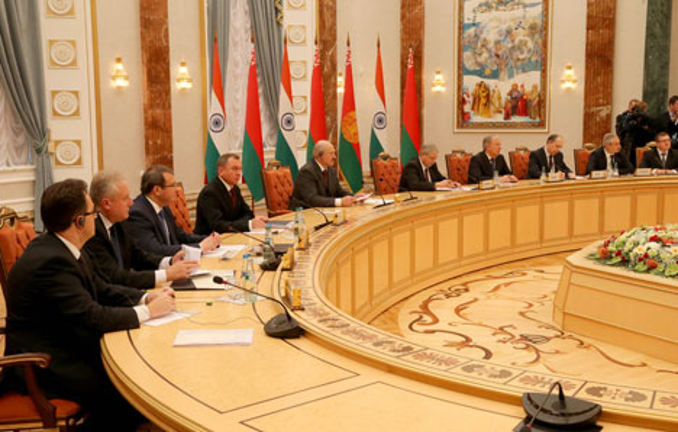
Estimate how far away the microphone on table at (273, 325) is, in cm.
271.1
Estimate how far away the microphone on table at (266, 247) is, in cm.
399.8
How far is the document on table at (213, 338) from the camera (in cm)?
269.1
